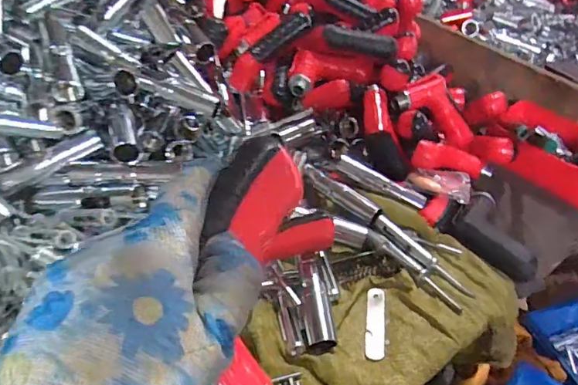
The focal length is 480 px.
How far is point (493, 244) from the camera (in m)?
0.554
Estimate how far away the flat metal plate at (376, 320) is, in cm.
50.5
